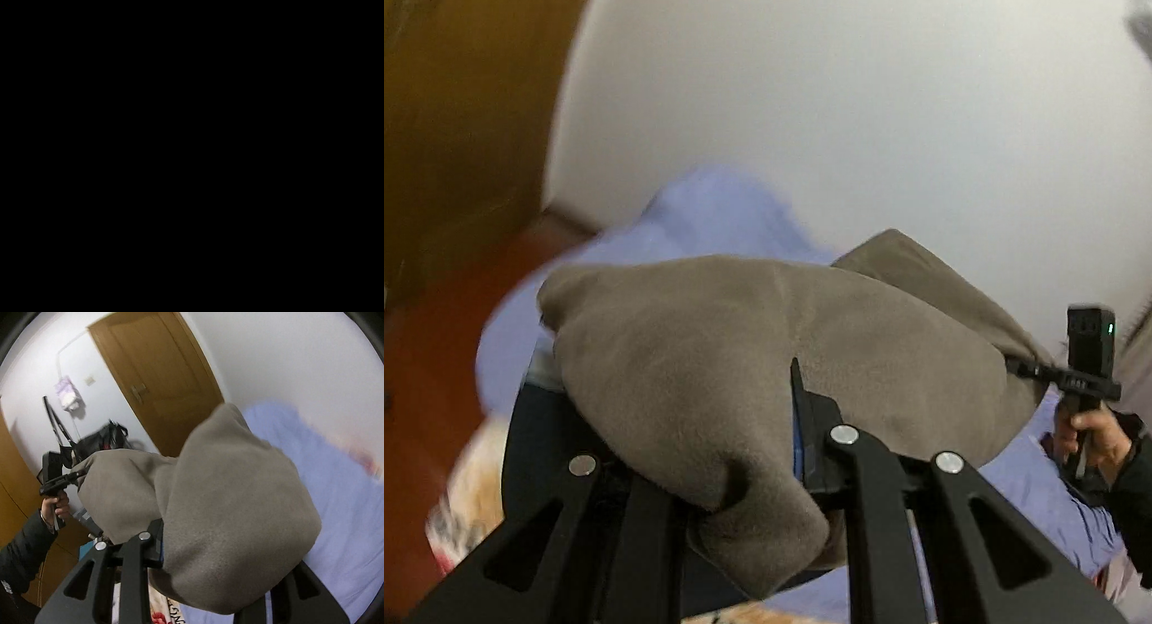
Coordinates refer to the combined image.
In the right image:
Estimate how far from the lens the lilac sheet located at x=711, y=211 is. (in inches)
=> 28 inches
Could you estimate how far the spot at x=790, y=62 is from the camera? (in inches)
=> 34 inches
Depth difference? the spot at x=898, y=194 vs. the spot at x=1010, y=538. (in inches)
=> 39 inches
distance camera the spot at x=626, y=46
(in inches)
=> 36 inches
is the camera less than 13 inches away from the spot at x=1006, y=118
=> No
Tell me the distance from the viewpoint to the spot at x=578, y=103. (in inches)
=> 42 inches
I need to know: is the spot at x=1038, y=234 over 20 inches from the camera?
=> Yes
